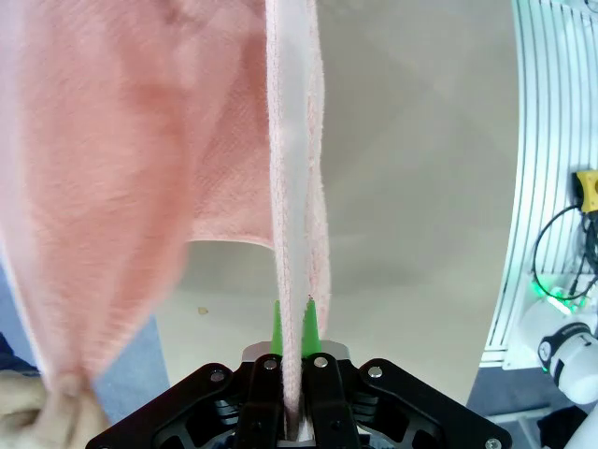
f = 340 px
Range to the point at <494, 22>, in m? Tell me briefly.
Somewhere near 0.379 metres.
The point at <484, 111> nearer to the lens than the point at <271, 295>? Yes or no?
yes
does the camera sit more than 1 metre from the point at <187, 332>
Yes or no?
no
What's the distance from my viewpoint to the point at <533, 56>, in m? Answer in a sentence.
That's 0.492 metres.
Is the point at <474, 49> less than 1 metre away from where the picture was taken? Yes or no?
yes
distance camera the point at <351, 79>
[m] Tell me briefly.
About 0.439 metres from the camera.
